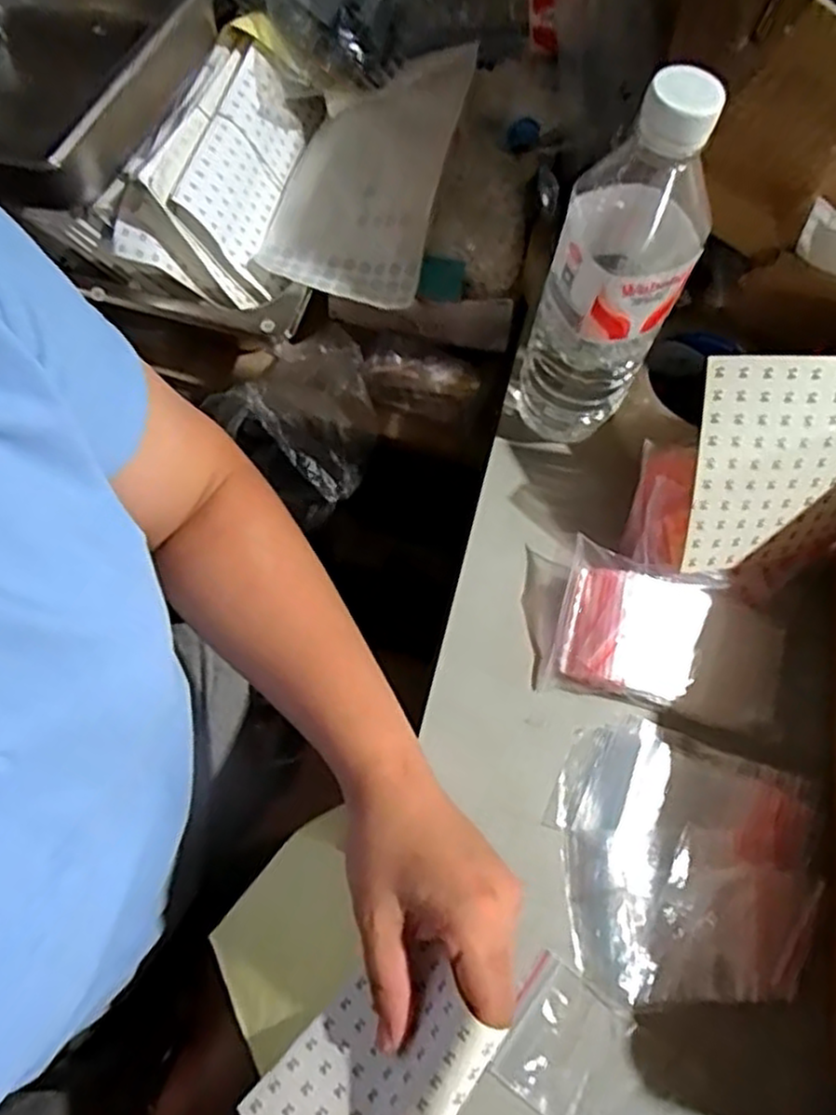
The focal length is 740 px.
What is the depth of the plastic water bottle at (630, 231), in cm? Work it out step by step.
Edges: (687, 66), (566, 444)
Physical size: about 22.1 cm
Size in the image = sqrt((687 - 566)^2 + (444 - 66)^2) = 397 px
Distance = focal length * physical size / size in the image = 740 * 22.1 / 397 = 41.2 cm
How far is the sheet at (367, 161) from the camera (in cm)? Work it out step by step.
Edges: (452, 47), (381, 308)
Physical size: about 20.8 cm
Size in the image = sqrt((452 - 381)^2 + (308 - 47)^2) = 270 px
Distance = focal length * physical size / size in the image = 740 * 20.8 / 270 = 57.0 cm
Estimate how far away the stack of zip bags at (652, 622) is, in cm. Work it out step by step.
Edges: (522, 604), (782, 663)
Physical size: about 15.7 cm
Size in the image = sqrt((782 - 522)^2 + (663 - 604)^2) = 267 px
Distance = focal length * physical size / size in the image = 740 * 15.7 / 267 = 43.5 cm
